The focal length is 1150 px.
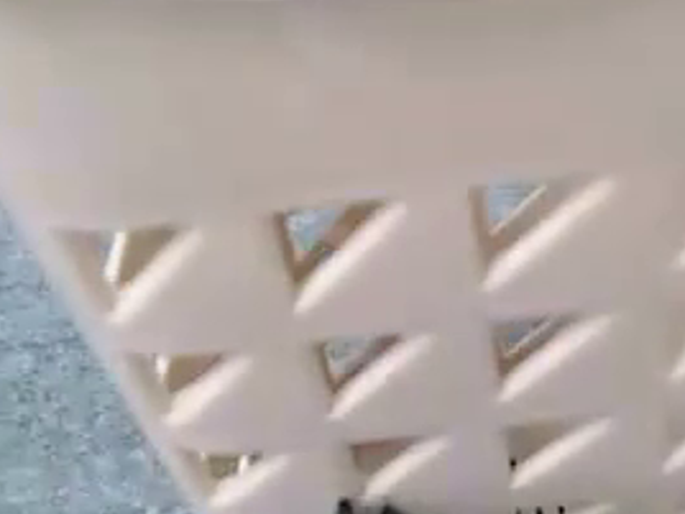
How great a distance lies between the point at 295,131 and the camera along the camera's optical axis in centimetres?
8.9

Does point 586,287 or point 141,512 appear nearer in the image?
point 586,287

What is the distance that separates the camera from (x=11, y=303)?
284 mm

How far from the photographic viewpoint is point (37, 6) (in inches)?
3.19

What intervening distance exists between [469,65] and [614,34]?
0.011 m

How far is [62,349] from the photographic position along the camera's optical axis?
0.271 metres

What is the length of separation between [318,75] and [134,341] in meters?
0.035

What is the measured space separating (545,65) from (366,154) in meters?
0.016

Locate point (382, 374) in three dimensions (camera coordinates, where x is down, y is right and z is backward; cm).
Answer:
(1.1, 0.4, -11.1)

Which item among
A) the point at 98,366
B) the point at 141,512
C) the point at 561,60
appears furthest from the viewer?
the point at 98,366

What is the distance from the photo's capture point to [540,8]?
0.264 feet

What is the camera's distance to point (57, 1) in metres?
0.081

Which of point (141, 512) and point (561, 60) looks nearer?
point (561, 60)

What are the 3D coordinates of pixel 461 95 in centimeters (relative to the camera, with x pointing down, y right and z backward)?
(-1.2, 0.9, -8.6)

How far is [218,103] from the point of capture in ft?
0.286

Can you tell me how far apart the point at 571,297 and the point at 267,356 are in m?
0.029

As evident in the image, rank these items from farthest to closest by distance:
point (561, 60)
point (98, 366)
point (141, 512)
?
point (98, 366), point (141, 512), point (561, 60)

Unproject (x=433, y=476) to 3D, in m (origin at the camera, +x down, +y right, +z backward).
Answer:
(0.024, 0.010, -0.123)

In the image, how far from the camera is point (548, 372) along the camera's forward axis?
0.111 m

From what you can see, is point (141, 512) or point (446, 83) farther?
point (141, 512)

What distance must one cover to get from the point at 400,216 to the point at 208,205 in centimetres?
1.6

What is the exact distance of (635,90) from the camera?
0.086 meters
